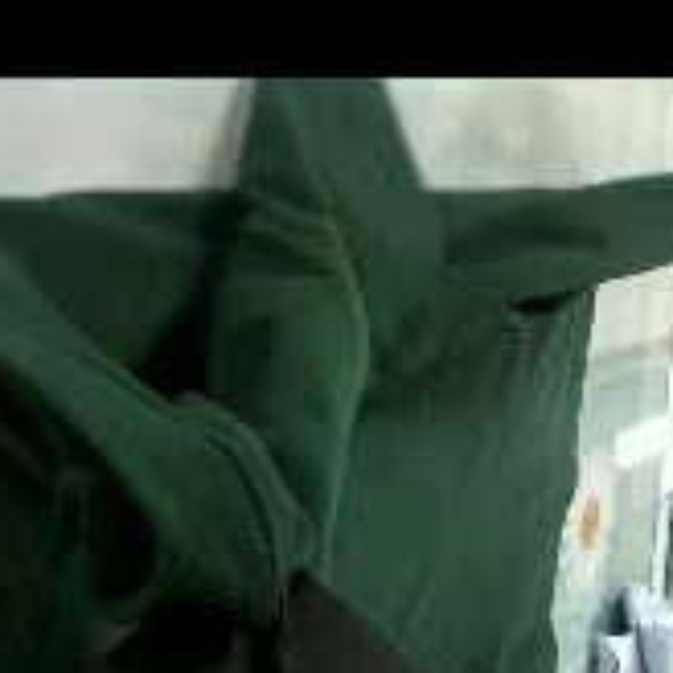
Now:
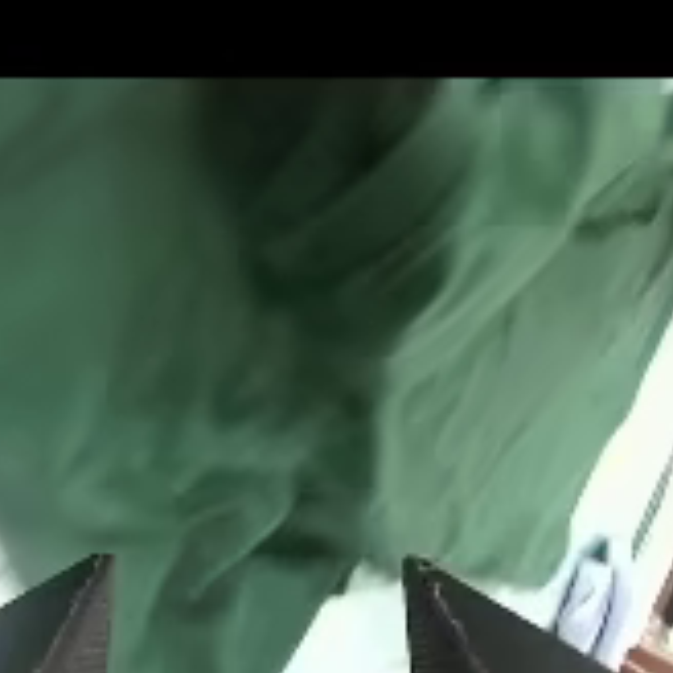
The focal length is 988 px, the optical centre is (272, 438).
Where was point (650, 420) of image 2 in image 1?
[624, 463]
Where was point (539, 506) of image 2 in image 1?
[490, 640]
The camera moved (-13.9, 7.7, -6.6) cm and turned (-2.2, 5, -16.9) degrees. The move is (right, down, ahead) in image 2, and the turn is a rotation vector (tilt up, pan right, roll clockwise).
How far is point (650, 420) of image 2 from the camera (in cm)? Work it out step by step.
Match in image 1: (624, 463)
Lens distortion: small
With the camera's turn undone = (624, 463) rotated by (2.2, -5, 16.9) degrees = (514, 511)
Disparity in x = 514 - 650 = -136 px
Pixels from centre = 514 - 272 = 242 px
Depth = (focal length * move right - pixels from centre * move ahead) / disparity = (988 * (-13.9) - 242 * (-6.6)) / (-136) = (-13733.2 - (-1597.2)) / (-136) = -12136 / (-136) = 89.2 cm
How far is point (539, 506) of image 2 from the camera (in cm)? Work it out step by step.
Match in image 1: (490, 640)
Lens distortion: small
With the camera's turn undone = (490, 640) rotated by (2.2, -5, 16.9) degrees = (340, 640)
Disparity in x = 340 - 539 = -199 px
Pixels from centre = 340 - 272 = 68 px
Depth = (focal length * move right - pixels from centre * move ahead) / disparity = (988 * (-13.9) - 68 * (-6.6)) / (-199) = (-13733.2 - (-448.8)) / (-199) = -13284.4 / (-199) = 66.8 cm
